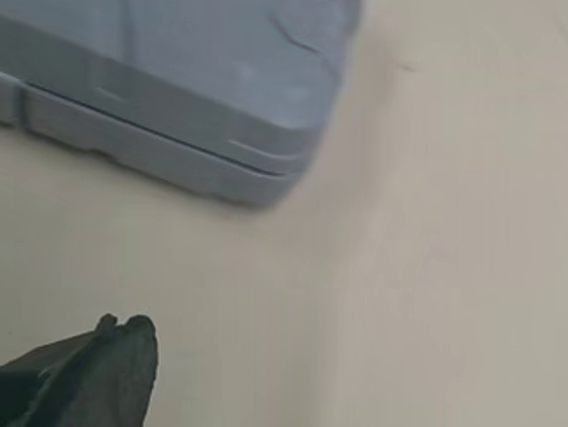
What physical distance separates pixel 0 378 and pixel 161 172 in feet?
0.433

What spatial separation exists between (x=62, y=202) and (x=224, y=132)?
0.048 metres

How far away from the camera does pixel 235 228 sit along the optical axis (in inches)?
8.21

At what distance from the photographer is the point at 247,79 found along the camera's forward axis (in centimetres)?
18.1

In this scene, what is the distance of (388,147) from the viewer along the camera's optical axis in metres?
0.247

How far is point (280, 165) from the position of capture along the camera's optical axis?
192 mm

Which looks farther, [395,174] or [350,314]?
[395,174]

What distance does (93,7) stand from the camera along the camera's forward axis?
6.91 inches

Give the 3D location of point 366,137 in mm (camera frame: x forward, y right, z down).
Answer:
(247, 29, -27)

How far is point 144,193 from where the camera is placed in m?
0.203

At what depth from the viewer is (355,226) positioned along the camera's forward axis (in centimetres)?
22.4

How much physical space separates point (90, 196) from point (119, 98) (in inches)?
1.24

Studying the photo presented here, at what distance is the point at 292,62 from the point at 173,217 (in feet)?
0.182

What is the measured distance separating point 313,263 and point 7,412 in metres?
0.148

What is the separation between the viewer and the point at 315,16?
20.4 cm

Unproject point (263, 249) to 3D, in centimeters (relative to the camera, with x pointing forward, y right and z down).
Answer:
(20.8, -0.6, 1.1)

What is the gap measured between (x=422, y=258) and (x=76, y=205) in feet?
0.350

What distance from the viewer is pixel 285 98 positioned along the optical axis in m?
0.183

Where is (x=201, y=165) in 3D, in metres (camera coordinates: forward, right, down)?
(0.195, -0.022, -0.013)
